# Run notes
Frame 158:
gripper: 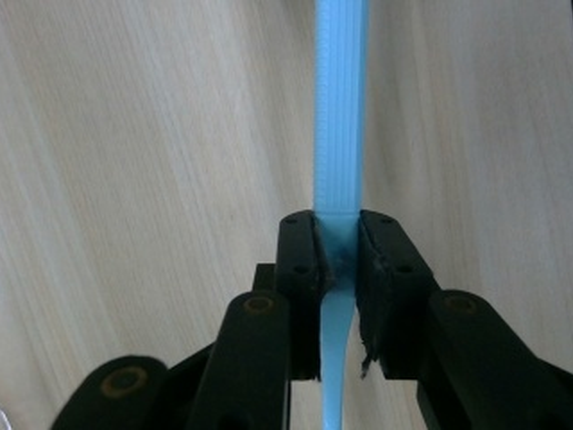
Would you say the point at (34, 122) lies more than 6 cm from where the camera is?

yes

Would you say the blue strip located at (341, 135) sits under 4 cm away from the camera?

no

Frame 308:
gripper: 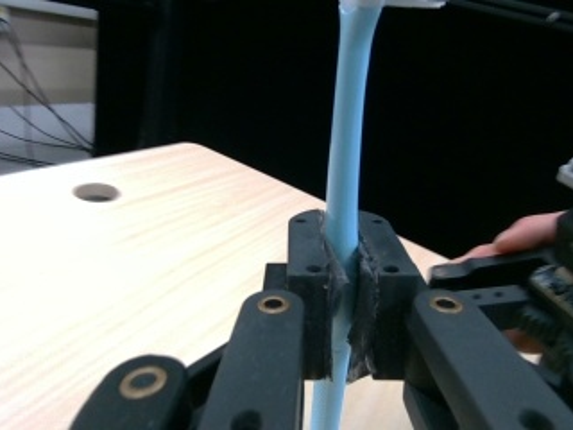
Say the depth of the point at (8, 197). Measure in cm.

41.9 cm

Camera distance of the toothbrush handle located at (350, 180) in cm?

8.8 cm

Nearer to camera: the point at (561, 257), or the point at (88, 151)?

the point at (561, 257)

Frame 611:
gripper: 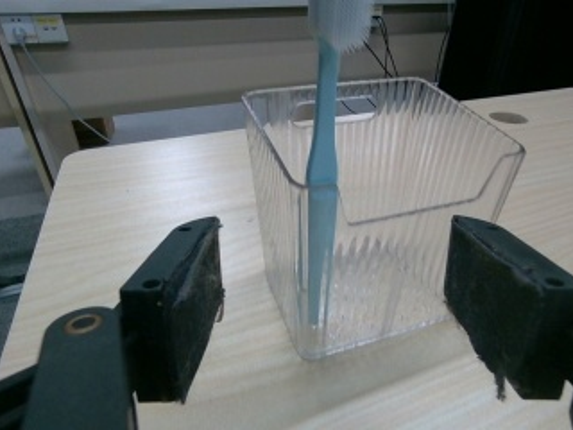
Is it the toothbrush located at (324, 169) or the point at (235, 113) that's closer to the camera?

the toothbrush located at (324, 169)

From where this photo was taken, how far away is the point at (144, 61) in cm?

145.1 cm

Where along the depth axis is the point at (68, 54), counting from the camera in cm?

135.9 cm

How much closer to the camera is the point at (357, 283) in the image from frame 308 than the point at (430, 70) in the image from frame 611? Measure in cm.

178.9 cm

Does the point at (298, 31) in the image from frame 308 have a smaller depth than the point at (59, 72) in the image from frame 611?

yes

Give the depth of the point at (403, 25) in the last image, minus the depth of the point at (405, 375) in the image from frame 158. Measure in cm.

163.2 cm

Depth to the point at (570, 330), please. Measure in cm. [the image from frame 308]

15.2 cm

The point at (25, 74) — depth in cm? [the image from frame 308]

151.1 cm

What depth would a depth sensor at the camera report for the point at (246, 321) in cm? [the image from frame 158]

6.4 cm

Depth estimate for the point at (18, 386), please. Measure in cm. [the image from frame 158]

17.3 cm

